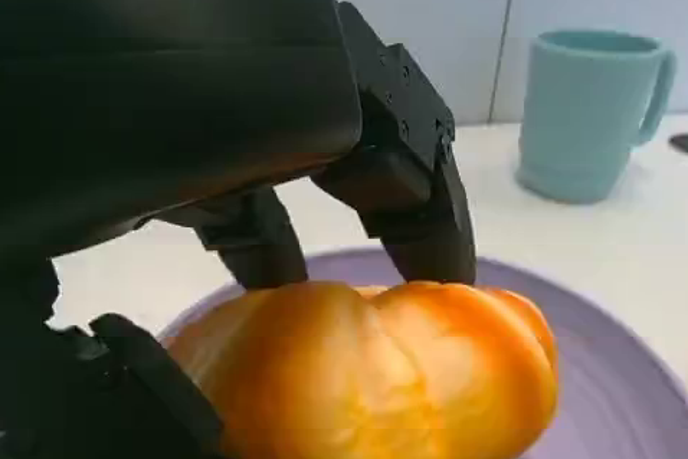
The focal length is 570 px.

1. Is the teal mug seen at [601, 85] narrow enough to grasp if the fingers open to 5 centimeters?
no
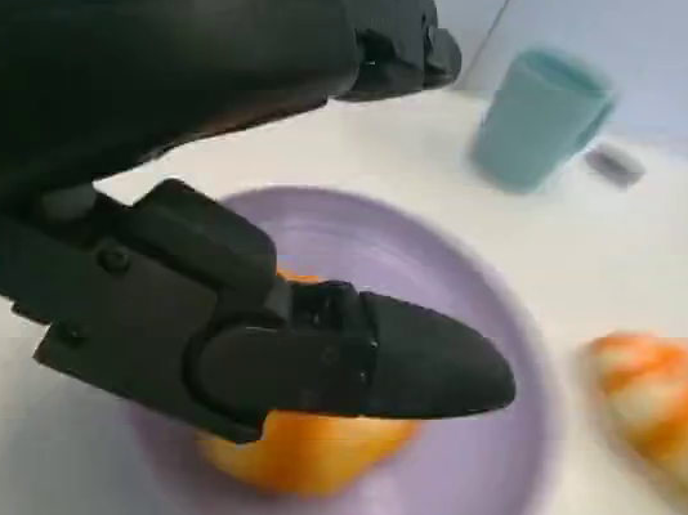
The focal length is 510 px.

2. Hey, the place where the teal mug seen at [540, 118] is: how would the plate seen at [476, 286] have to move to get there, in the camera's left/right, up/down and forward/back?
6.3 centimeters to the right, 10.9 centimeters up and 7.9 centimeters forward
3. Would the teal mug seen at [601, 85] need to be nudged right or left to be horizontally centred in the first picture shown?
left
